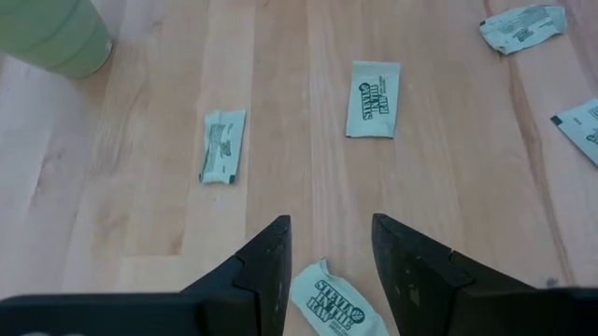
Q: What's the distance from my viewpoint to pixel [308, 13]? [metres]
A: 0.259 m.
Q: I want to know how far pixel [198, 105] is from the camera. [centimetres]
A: 24.7 cm.
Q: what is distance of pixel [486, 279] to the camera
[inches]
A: 2.4 in.
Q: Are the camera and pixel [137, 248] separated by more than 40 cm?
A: No.
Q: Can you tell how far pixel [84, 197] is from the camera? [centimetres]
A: 23.7 cm.
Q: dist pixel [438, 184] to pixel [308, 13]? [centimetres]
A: 17.9 cm.
